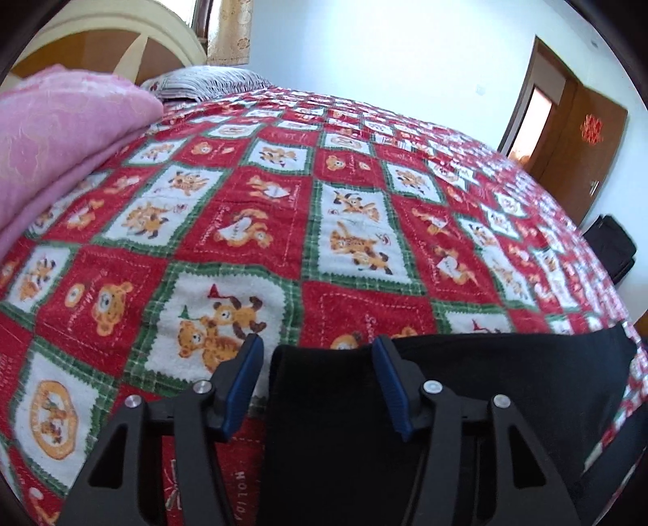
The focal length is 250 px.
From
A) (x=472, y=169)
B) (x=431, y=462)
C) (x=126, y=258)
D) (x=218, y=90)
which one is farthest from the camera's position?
(x=218, y=90)

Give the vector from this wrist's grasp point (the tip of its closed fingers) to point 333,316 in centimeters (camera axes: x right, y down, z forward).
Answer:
(1.1, -1.0, 2.0)

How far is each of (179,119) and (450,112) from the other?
222.0 cm

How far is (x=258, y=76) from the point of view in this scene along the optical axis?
0.84 metres

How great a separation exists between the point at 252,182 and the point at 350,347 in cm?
19.7

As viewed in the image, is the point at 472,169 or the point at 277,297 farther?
the point at 472,169

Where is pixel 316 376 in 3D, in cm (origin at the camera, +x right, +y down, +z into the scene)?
(0.0, 4.3, 10.0)

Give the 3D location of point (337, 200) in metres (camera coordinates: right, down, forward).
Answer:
(0.022, -0.079, 0.249)

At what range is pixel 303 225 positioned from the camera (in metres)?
0.21

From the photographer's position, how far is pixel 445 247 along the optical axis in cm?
22.9

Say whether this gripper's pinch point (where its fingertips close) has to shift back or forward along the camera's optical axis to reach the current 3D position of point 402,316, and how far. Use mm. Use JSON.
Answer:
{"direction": "forward", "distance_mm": 30}

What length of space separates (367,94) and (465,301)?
2.11m

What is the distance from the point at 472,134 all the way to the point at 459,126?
16.0cm

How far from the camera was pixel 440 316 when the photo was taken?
16.6 cm

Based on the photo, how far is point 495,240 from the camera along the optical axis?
0.28 m

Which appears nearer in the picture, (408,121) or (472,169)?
(472,169)

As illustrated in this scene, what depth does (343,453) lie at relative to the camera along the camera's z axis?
3.14 inches

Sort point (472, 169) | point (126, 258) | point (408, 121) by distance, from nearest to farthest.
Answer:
point (126, 258), point (472, 169), point (408, 121)

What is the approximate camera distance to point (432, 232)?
9.56 inches

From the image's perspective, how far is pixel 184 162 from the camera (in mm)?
258

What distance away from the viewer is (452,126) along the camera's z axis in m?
1.70

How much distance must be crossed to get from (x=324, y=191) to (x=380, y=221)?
6.8 cm

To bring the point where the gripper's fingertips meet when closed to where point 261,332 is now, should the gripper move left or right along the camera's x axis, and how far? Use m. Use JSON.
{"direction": "left", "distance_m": 0.030}

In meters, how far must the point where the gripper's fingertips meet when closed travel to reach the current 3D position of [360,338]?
0.03

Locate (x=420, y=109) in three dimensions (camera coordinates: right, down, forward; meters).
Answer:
(0.898, -1.438, 1.642)

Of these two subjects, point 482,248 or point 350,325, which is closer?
point 350,325

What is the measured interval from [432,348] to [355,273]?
0.08 meters
